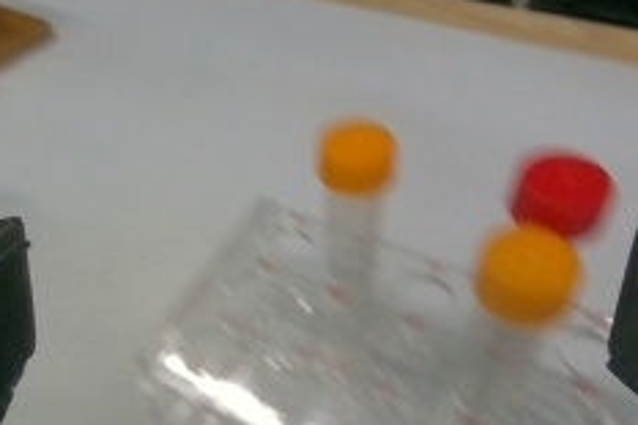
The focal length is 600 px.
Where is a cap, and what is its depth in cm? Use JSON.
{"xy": [532, 264], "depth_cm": 12.3}
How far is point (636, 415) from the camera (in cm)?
14.8
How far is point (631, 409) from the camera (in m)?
0.149
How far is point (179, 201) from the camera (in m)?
0.322
